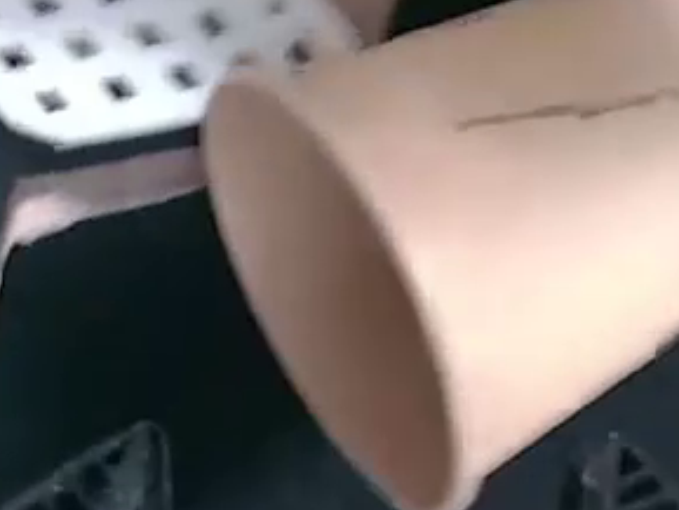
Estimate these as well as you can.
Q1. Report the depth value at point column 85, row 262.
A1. Somewhere near 190 millimetres.

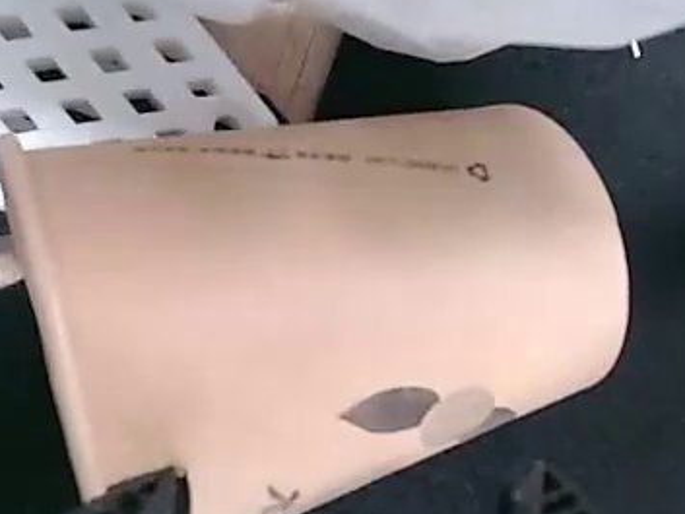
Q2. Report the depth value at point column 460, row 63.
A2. Somewhere near 165 millimetres.

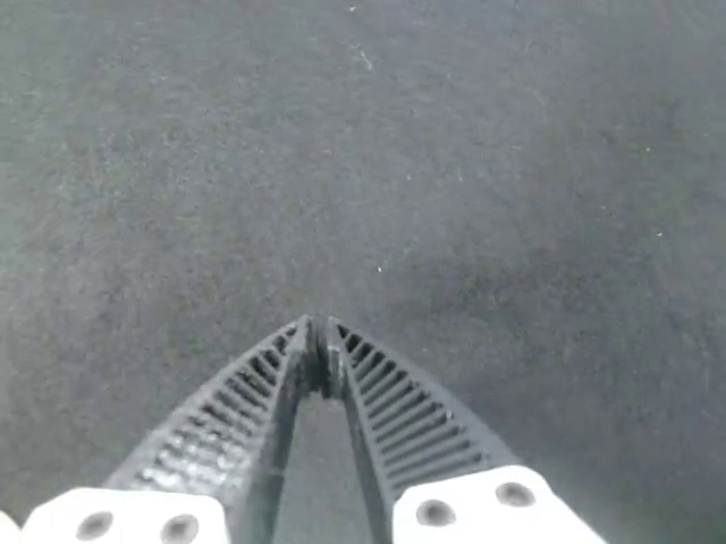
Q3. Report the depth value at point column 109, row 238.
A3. Somewhere near 184 millimetres.

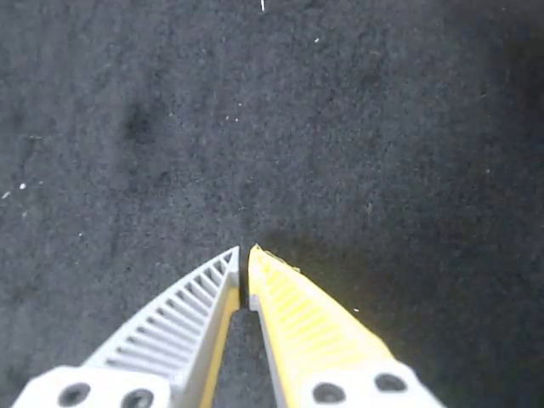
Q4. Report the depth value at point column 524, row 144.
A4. Somewhere near 132 millimetres.

